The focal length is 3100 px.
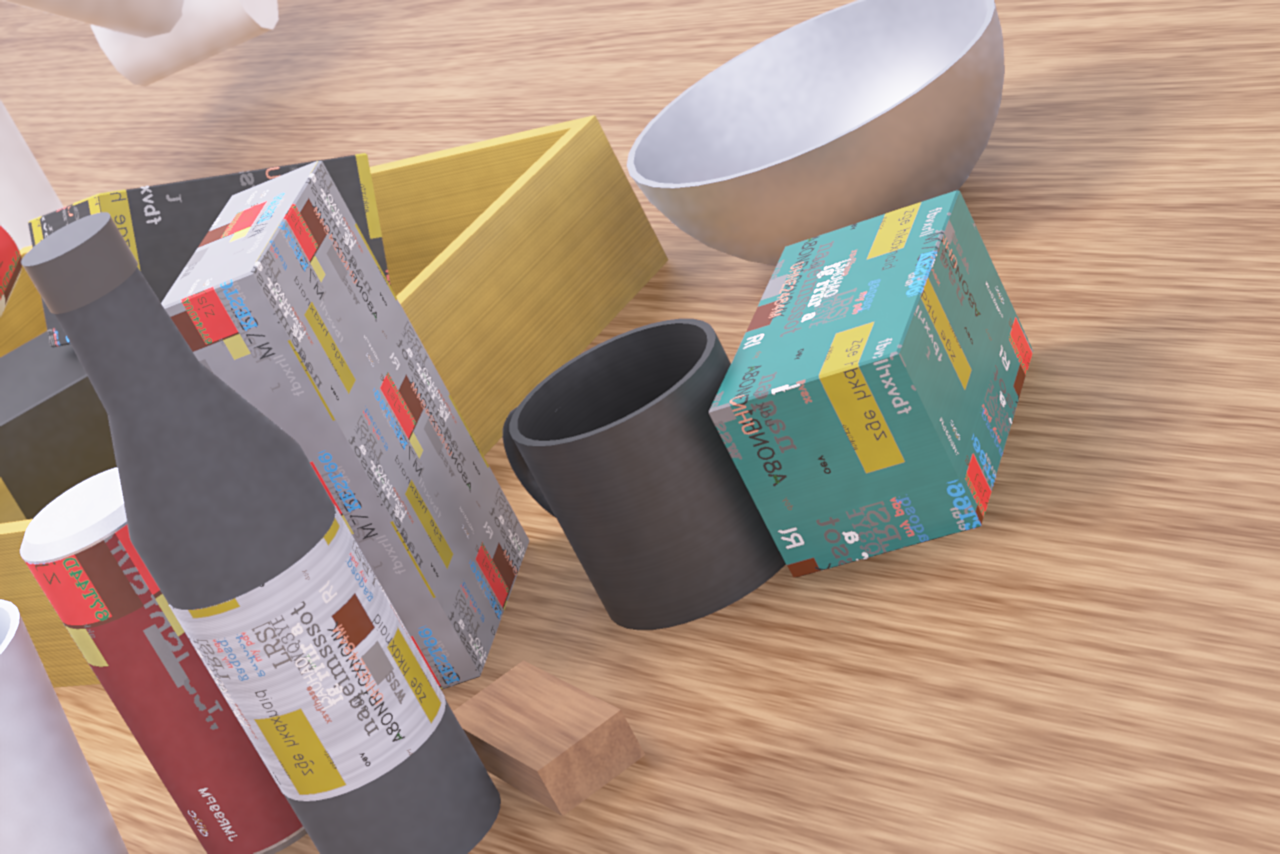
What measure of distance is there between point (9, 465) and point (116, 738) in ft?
0.701

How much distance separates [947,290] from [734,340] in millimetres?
218

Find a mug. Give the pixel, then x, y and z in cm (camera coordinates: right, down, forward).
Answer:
(644, 475), at (0.1, 1.6, 103.5)

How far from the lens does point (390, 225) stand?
1.448m

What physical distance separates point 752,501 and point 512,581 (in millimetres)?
133

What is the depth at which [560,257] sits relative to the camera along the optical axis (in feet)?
4.351

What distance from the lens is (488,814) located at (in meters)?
0.995

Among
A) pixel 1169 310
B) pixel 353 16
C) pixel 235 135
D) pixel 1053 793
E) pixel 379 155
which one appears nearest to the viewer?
pixel 1053 793

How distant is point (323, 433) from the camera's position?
105.8 centimetres

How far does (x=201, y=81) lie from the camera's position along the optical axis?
6.924 feet

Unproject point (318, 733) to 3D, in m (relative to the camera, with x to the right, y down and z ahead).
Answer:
(-0.100, 0.095, 0.961)

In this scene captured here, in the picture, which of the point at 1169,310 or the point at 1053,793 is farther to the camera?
the point at 1169,310

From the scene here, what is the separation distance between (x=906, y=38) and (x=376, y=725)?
502mm

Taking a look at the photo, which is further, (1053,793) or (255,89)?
(255,89)

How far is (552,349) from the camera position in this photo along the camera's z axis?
1.316 meters

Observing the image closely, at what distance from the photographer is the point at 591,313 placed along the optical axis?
1337 mm

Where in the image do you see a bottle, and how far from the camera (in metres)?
(265, 574), 0.941 metres

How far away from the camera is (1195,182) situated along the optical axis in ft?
3.899

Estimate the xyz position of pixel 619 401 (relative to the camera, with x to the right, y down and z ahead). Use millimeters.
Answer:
(-7, -9, 1105)
